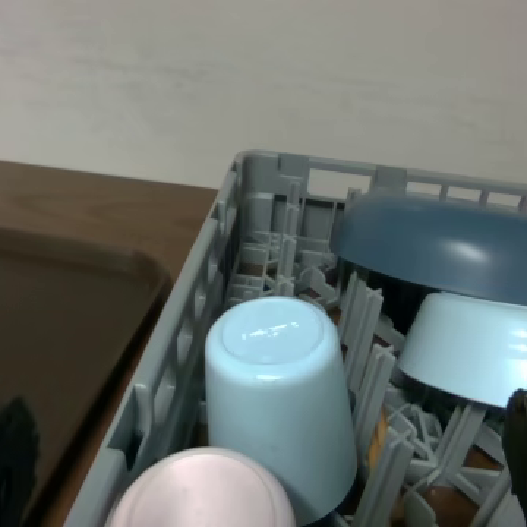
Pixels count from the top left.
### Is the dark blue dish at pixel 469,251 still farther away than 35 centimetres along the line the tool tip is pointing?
No.

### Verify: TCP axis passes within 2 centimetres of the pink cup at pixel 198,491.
No.

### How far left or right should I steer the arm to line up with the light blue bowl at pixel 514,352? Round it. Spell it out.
Right twelve centimetres.

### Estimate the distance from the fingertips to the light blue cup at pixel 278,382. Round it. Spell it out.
Eight centimetres.

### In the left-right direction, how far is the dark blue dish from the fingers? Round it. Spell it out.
Right twelve centimetres.

